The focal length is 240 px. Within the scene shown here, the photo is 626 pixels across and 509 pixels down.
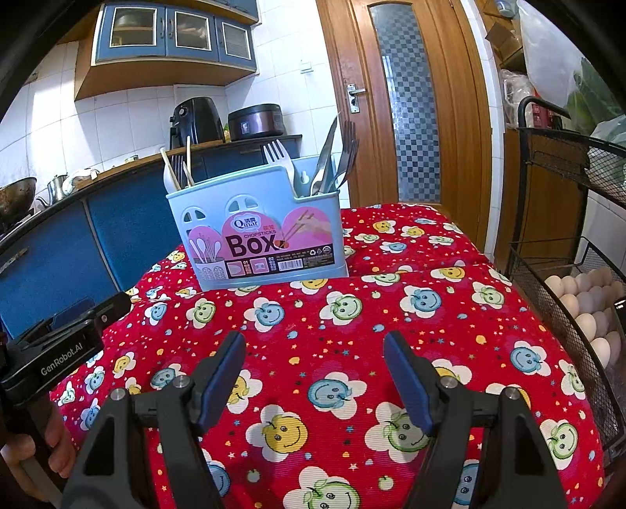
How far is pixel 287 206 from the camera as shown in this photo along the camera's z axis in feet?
0.740

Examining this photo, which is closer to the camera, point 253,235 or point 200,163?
point 253,235

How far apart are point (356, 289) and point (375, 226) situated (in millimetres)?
196

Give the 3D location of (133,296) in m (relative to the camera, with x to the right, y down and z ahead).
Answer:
(-0.306, 0.041, 0.321)

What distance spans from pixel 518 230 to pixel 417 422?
0.430 meters

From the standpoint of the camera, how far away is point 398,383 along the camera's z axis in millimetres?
89

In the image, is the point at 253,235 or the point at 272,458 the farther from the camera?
the point at 253,235

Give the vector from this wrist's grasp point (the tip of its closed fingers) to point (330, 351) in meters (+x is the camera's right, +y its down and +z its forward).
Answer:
(0.012, 0.025, 0.050)

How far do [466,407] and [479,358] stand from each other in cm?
10.7

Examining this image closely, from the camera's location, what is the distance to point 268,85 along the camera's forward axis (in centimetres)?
118.4

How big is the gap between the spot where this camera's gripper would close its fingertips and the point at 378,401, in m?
0.060

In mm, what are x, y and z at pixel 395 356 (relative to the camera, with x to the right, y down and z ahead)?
(35, 36, 94)

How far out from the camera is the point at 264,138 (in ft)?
3.318

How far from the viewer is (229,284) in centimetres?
27.2

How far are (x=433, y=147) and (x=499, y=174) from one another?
415 mm

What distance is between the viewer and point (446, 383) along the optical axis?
0.224 feet

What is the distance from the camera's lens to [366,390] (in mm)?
141

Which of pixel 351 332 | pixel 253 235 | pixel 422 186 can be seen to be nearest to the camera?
pixel 351 332

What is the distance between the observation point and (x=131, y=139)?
79.7 centimetres

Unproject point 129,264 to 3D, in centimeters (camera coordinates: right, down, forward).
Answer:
(-52.9, -2.1, 53.9)

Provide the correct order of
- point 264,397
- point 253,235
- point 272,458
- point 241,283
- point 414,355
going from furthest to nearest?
point 241,283 → point 253,235 → point 264,397 → point 272,458 → point 414,355

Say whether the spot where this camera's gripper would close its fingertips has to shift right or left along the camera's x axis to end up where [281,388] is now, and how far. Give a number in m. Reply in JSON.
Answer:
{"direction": "left", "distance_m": 0.024}

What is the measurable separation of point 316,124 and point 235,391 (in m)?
1.463

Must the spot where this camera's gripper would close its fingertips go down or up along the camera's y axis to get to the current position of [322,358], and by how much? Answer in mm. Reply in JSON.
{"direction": "down", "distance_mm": 29}

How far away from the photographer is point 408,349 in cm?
9.1

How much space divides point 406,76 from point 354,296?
133.7 cm

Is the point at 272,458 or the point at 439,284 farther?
the point at 439,284
